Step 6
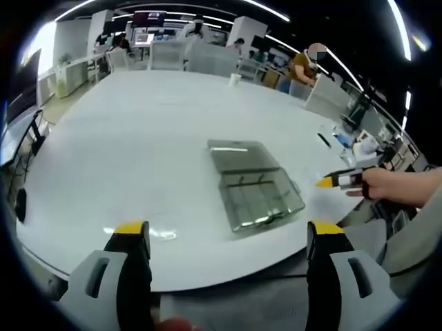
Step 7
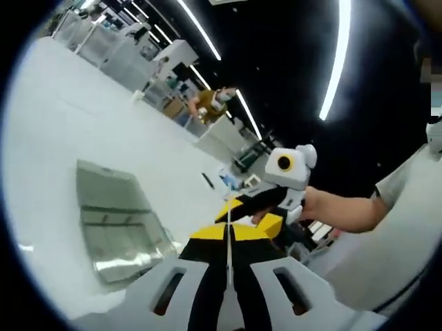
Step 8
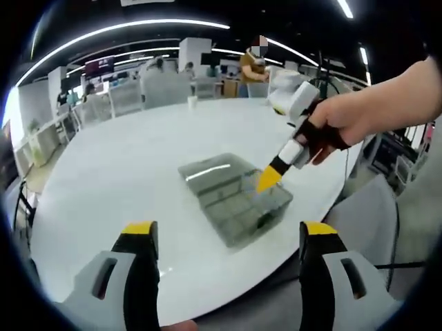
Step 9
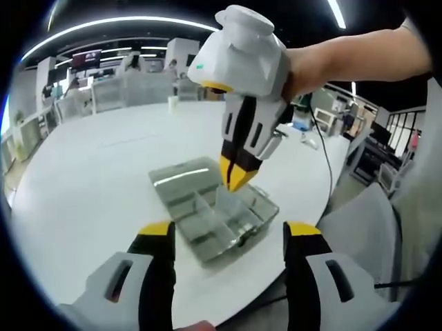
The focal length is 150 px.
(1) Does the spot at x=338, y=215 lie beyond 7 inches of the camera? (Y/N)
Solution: Y
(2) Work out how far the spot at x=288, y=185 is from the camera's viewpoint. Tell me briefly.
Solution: Roughly 15 inches.
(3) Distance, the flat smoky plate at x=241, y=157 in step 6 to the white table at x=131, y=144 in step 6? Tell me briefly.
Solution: 11 inches or so.
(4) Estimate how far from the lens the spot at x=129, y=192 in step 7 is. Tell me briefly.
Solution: I'd estimate 10 inches.
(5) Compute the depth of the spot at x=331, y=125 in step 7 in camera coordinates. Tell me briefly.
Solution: Roughly 104 inches from the viewpoint.
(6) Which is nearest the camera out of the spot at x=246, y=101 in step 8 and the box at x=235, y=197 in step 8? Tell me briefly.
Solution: That's the box at x=235, y=197 in step 8.
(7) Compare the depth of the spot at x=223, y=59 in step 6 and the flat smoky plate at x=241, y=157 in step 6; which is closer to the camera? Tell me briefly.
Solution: The nearer one is the flat smoky plate at x=241, y=157 in step 6.
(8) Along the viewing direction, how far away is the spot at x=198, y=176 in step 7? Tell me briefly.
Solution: The spot at x=198, y=176 in step 7 sits about 30 inches away.
